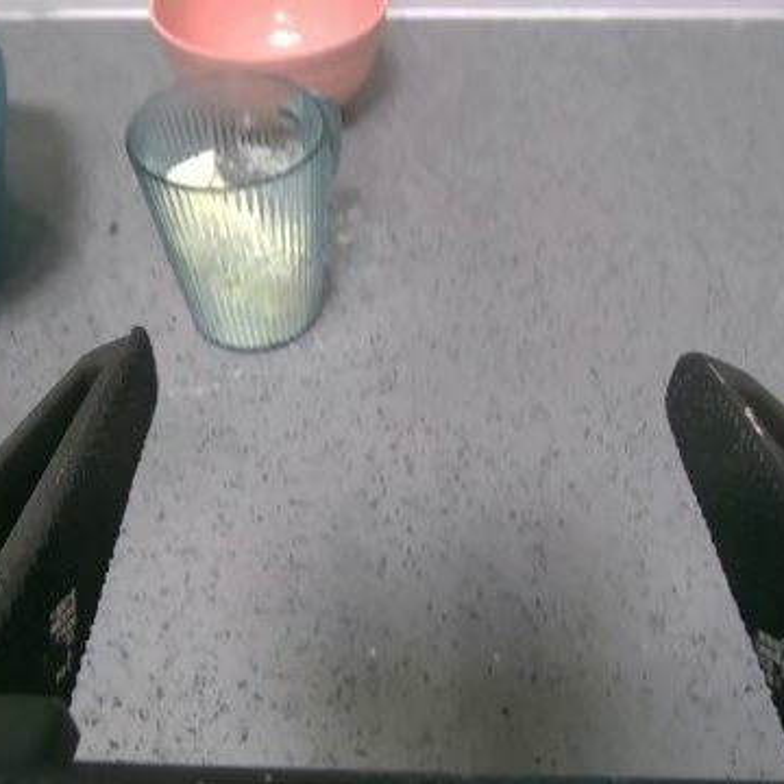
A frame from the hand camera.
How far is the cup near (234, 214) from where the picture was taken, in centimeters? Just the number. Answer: 28.9
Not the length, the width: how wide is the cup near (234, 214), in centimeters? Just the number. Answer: 7.7
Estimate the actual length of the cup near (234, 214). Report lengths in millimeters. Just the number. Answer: 127
